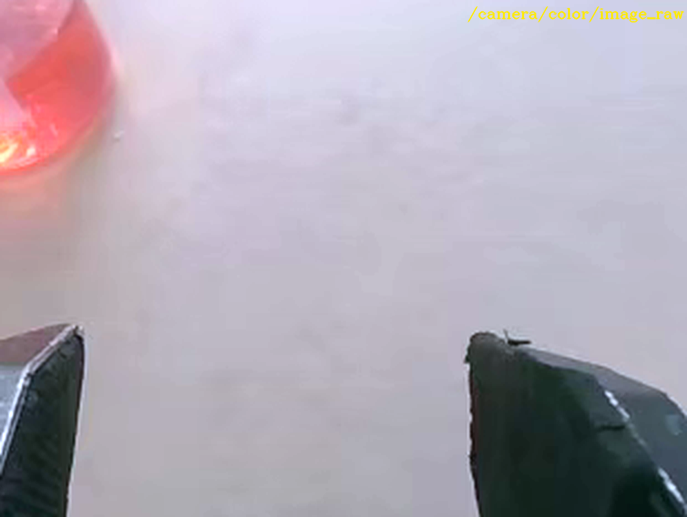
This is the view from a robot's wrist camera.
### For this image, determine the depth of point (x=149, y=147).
about 244 mm

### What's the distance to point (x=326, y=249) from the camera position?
about 210 mm

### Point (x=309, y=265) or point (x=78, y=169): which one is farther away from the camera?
point (x=78, y=169)

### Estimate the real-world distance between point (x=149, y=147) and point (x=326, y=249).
about 67 mm

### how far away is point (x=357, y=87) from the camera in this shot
about 241 mm

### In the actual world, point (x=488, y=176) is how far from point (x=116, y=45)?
about 127 mm

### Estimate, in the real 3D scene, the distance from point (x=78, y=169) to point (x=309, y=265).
about 81 mm

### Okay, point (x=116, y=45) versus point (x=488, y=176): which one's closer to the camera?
point (x=488, y=176)

